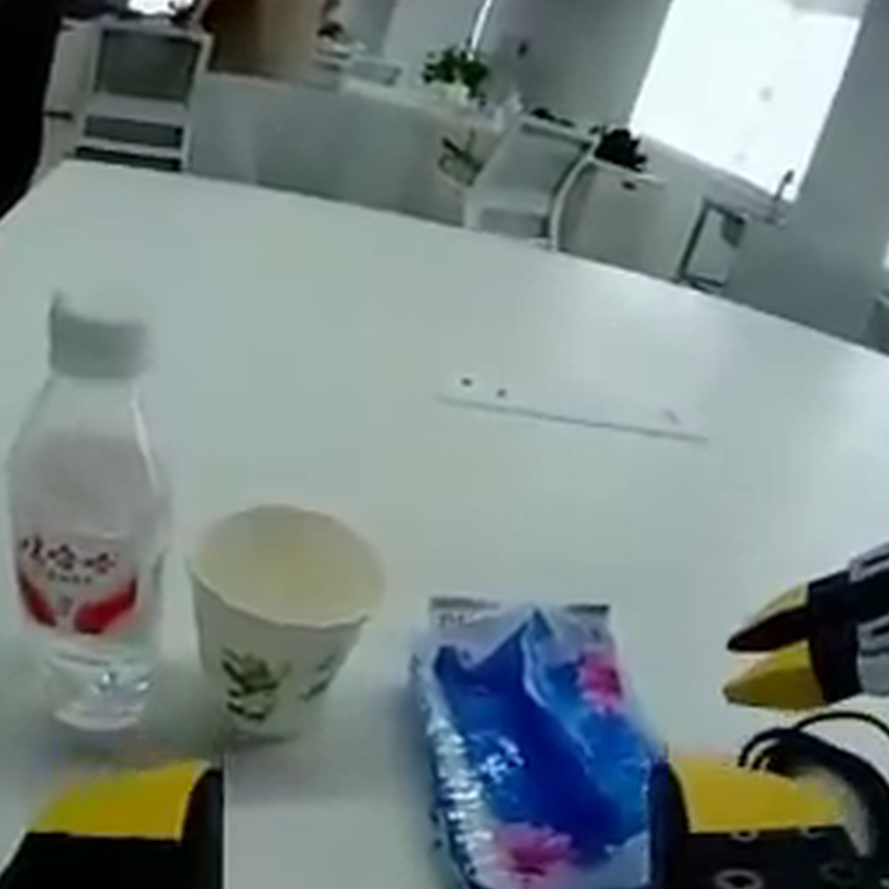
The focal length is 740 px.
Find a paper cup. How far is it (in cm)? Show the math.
Location: (288, 579)
Edge pixels: (217, 696), (322, 514)
Span in the image = √((322 − 217)² + (696 − 514)²) = 210 px
Physical span ≈ 8.6 cm
Depth = focal length × physical span / span in the image = 740 × 8.6 / 210 = 30.3 cm
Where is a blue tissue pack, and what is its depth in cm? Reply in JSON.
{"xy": [537, 736], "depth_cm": 29.0}
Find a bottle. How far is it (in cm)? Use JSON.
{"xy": [85, 470], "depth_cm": 20.3}
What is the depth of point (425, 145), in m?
1.24
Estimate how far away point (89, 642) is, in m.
0.23
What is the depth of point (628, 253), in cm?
350.3
